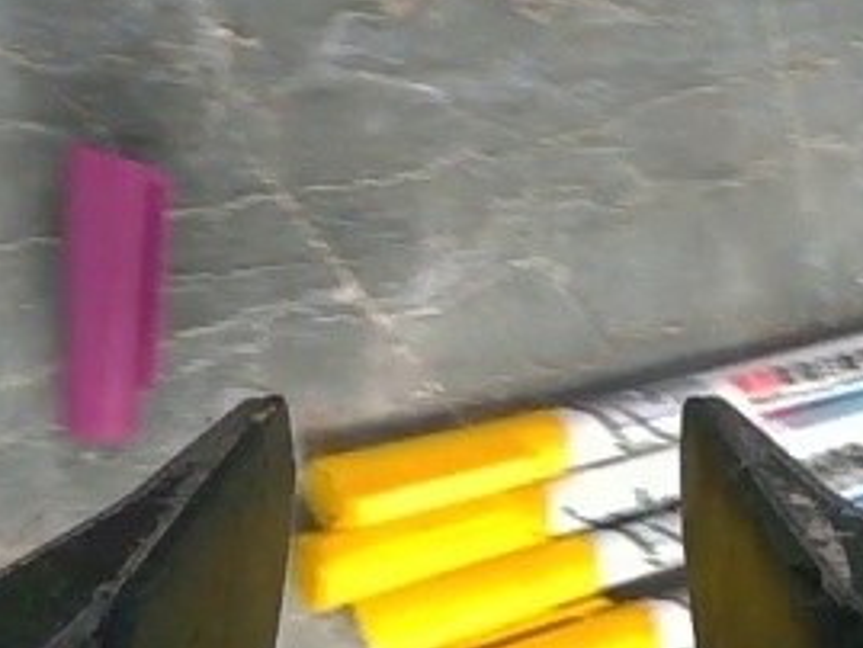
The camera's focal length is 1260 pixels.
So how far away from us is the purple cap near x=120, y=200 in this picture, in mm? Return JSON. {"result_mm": 172}
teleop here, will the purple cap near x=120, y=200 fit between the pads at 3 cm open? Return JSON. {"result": true}
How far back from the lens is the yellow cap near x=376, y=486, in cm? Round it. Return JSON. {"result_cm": 19}
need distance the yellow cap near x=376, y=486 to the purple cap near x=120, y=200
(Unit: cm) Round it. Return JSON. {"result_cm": 6}
